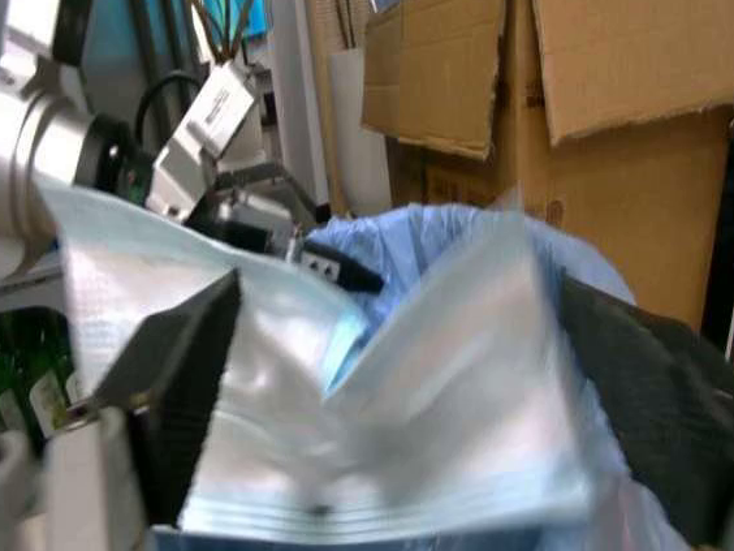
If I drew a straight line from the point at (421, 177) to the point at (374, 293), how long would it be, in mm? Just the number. 541
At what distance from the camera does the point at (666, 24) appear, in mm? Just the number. 511
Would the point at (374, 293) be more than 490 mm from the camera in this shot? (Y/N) N.
